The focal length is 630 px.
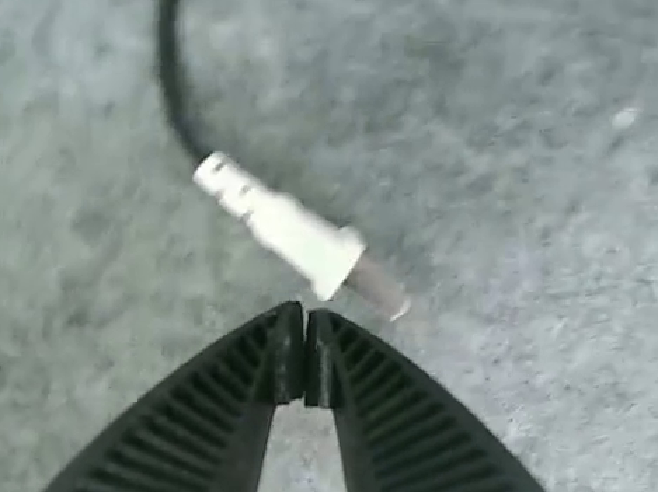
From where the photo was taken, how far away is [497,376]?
0.174 metres

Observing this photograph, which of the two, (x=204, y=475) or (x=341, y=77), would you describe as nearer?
(x=204, y=475)

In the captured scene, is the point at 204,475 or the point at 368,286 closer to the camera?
the point at 204,475

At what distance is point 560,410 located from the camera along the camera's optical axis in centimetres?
18.0

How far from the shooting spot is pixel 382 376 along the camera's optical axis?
0.108m

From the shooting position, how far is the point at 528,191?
158 mm

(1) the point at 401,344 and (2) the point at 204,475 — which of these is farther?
(1) the point at 401,344

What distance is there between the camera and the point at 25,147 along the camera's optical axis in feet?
0.458

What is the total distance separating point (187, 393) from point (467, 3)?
0.104 meters

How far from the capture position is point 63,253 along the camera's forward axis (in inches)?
5.83

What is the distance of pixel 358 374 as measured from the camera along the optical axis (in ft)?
0.359

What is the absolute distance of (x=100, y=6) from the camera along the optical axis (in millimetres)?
132

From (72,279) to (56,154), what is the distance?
0.029 meters

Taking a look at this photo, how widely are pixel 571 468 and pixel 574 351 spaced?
39 millimetres

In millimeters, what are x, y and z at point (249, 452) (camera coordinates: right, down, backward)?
(-12, 32, -99)

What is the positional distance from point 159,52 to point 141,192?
1.24 inches

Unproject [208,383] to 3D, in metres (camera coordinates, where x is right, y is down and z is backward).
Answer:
(-0.019, 0.022, -0.103)
